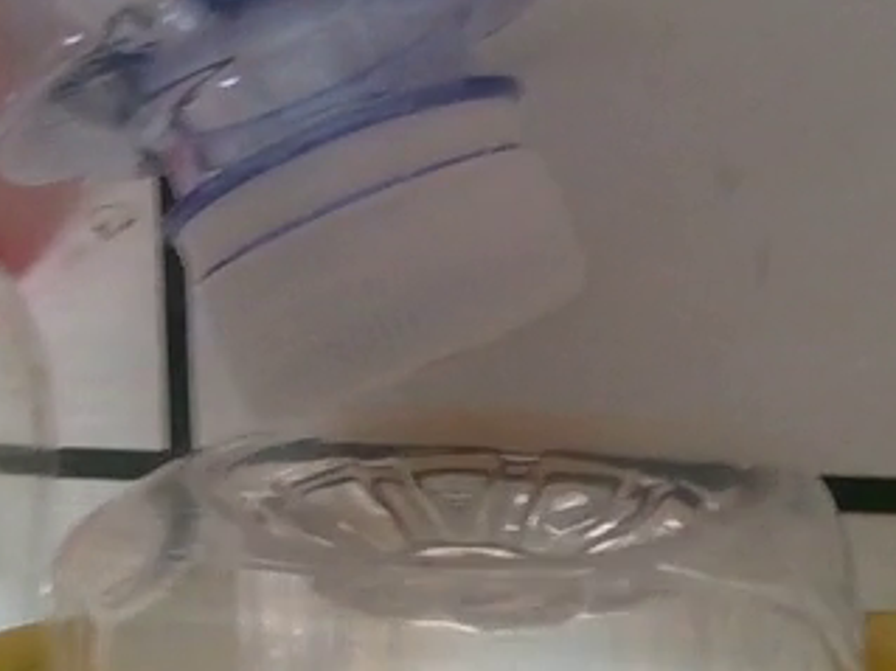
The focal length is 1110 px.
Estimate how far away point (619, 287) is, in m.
0.119
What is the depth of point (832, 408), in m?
0.114
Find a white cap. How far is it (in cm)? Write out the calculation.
Position in the image: (414, 234)
Endpoints: (331, 138), (422, 362)
Size in the image = √((422 − 331)² + (362 − 138)²) = 242 px
Physical size ≈ 1.8 cm
Depth = focal length × physical size / size in the image = 1110 × 1.8 / 242 = 8.3 cm
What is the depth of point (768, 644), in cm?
8.7
